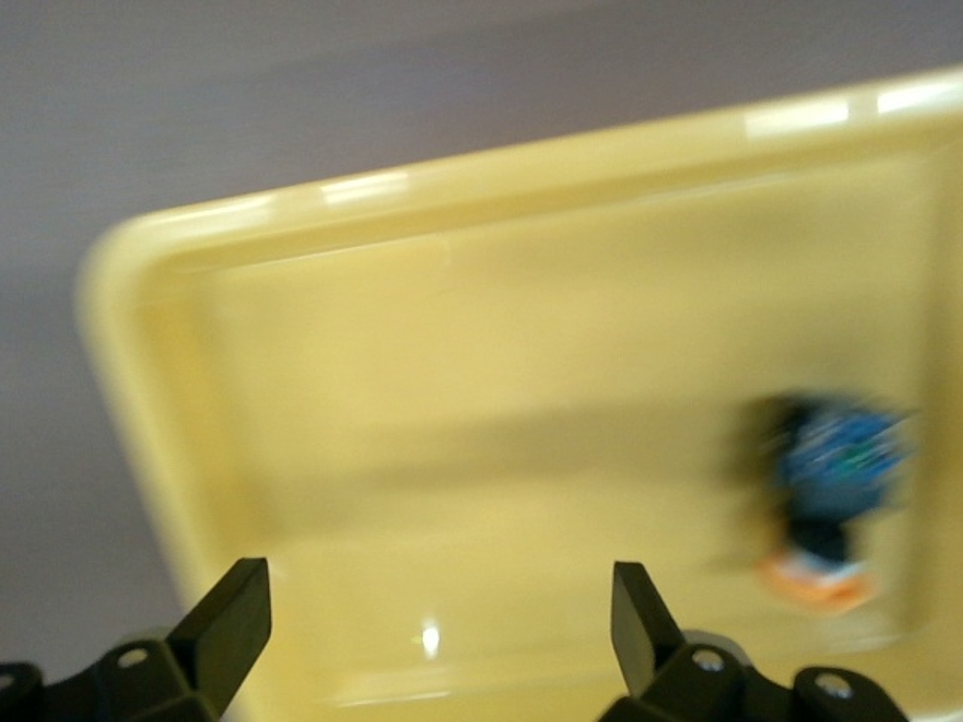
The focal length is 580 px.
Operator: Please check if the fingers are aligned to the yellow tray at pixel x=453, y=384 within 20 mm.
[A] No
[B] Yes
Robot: A
